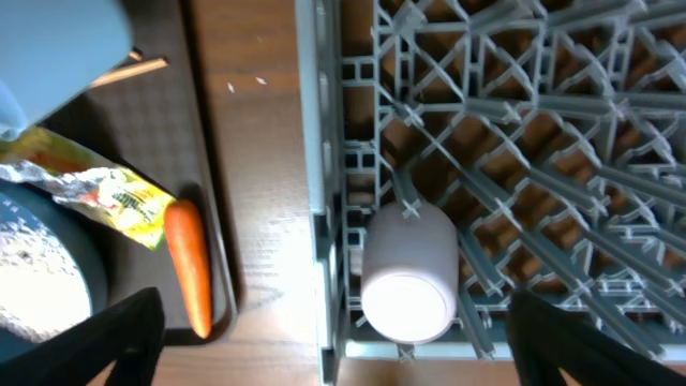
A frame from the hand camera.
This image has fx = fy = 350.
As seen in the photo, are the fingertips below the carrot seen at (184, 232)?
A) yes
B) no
A) yes

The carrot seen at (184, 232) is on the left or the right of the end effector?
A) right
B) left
B) left

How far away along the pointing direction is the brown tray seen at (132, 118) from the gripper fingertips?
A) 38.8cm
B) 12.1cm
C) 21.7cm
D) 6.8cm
C) 21.7cm

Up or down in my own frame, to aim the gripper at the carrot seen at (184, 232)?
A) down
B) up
A) down

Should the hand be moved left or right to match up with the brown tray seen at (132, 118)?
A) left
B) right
A) left

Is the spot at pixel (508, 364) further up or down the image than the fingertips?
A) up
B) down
B) down

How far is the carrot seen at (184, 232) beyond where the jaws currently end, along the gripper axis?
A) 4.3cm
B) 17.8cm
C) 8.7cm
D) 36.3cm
B) 17.8cm

